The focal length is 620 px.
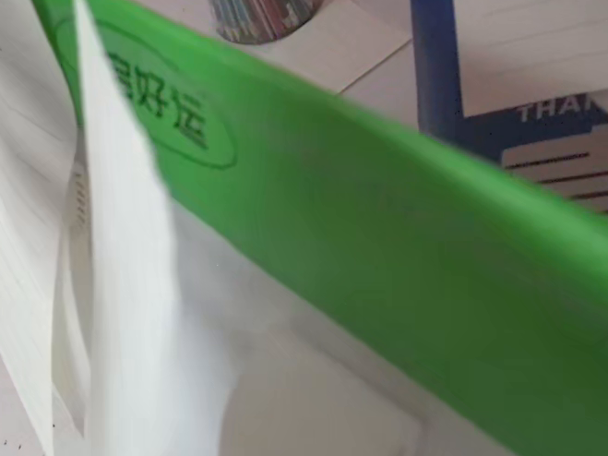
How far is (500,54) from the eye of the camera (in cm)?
24.8

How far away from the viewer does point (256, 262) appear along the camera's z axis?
10.0 centimetres

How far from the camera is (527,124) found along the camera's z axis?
28.7cm

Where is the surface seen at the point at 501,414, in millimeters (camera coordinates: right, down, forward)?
(21, 21, 84)

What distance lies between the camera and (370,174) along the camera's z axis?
0.08m

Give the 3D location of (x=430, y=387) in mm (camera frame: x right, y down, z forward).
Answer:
(15, 19, 89)

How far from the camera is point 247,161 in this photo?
0.09 metres

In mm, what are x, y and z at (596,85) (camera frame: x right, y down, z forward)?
(89, -43, 250)

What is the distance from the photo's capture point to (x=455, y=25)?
24.9 cm

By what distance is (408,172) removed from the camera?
7.6cm

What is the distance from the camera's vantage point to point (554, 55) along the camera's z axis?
0.25m

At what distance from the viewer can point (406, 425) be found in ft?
0.31

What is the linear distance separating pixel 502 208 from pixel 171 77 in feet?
0.15
